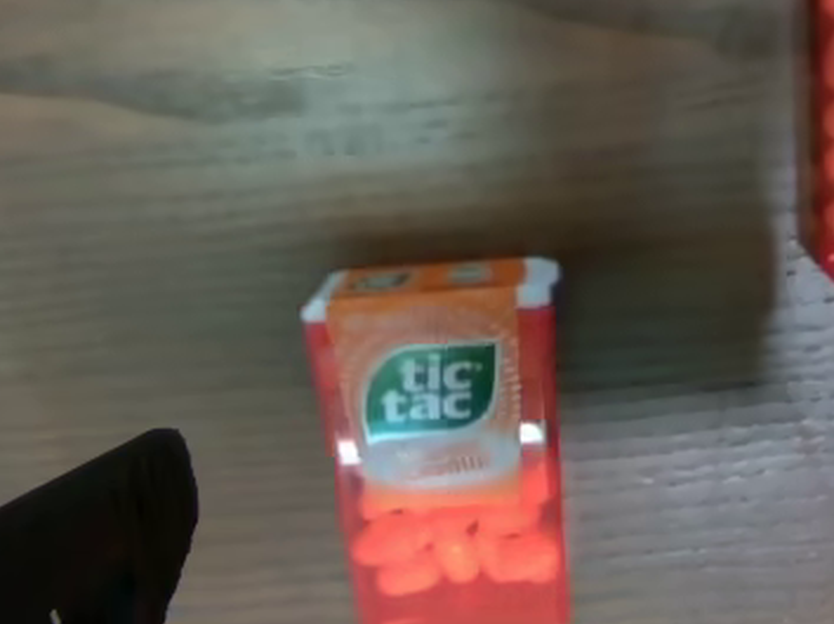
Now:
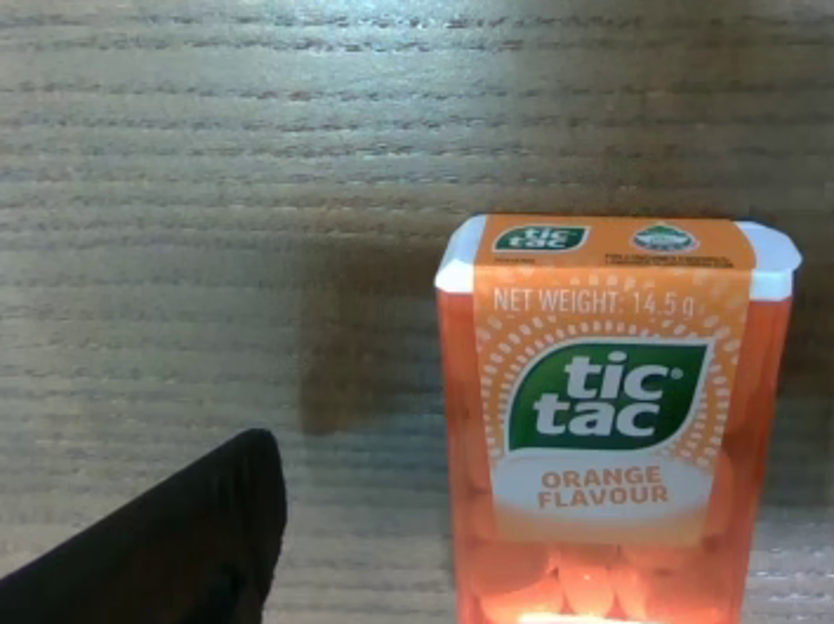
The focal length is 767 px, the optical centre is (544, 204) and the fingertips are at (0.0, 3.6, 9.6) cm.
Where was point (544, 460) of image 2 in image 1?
[395, 443]
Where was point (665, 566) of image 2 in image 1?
[499, 522]
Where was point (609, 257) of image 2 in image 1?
[422, 288]
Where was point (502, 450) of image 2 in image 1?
[364, 438]
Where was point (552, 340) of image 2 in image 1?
[387, 350]
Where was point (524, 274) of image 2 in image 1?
[360, 304]
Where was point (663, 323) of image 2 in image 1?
[462, 330]
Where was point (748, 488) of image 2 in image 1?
[548, 451]
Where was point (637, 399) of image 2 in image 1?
[454, 389]
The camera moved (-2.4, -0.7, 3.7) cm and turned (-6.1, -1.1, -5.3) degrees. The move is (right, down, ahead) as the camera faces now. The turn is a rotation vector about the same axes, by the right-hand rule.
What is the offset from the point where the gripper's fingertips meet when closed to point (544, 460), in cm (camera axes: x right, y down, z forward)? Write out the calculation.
Match in image 1: (395, 443)
Lens distortion: small
Corrected for the turn = (395, 443) rotated by (6.1, 1.1, 5.3) degrees = (397, 342)
Disparity in x = 397 − 544 = -147 px
Pixels from centre = 397 − 544 = -147 px
Depth = (focal length × move right − pixels from centre × move ahead) ÷ disparity = (767 × (-2.4) − (-147) × 3.7) ÷ (-147) = (-1840.8 − (-543.9)) ÷ (-147) = -1296.9 ÷ (-147) = 8.8 cm
Right of the camera = (x − centre x) × depth ÷ focal length = (544 − 544) × 8.8 ÷ 767 = 0.0 cm
Down from the camera = (y − centre y) × depth ÷ focal length = (460 − 204) × 8.8 ÷ 767 = 2.9 cm
From the fingertips = (right, down, depth) − fingertips = (0.0, 2.9, 8.8) − (0.0, 3.6, 9.6) = (0.0, -0.7, -0.8) cm
If I closed now, would that point be between the fingertips? yes
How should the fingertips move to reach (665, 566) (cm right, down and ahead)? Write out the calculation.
Match in image 1: (499, 522)
Lens distortion: small
Corrected for the turn = (499, 522) rotated by (6.1, 1.1, 5.3) degrees = (491, 425)
Disparity in x = 491 − 665 = -174 px
Pixels from centre = 491 − 544 = -53 px
Depth = (focal length × move right − pixels from centre × move ahead) ÷ disparity = (767 × (-2.4) − (-53) × 3.7) ÷ (-174) = (-1840.8 − (-196.1)) ÷ (-174) = -1644.7 ÷ (-174) = 9.5 cm
Right of the camera = (x − centre x) × depth ÷ focal length = (665 − 544) × 9.5 ÷ 767 = 1.5 cm
Down from the camera = (y − centre y) × depth ÷ focal length = (566 − 204) × 9.5 ÷ 767 = 4.5 cm
From the fingertips = (right, down, depth) − fingertips = (1.5, 4.5, 9.5) − (0.0, 3.6, 9.6) = (1.5, 0.9, -0.1) cm
If I closed now, would that point be between the fingertips? yes
